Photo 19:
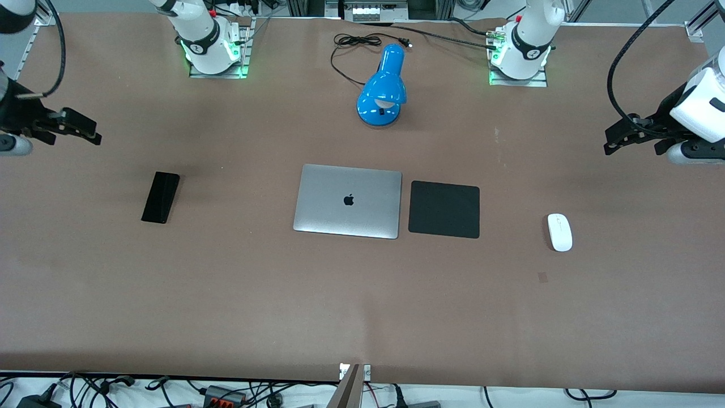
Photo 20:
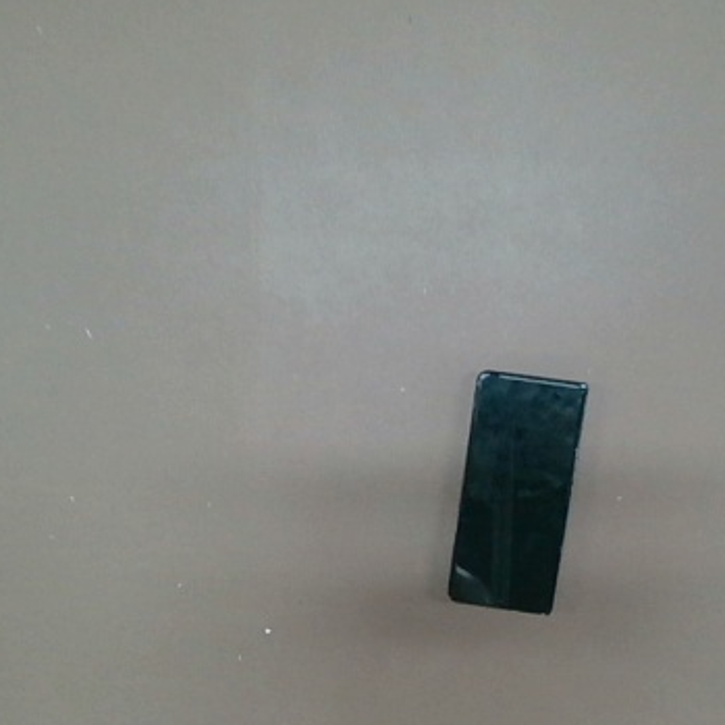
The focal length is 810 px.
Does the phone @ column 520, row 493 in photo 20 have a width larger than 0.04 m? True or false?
true
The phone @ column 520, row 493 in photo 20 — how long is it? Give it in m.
approx. 0.16 m
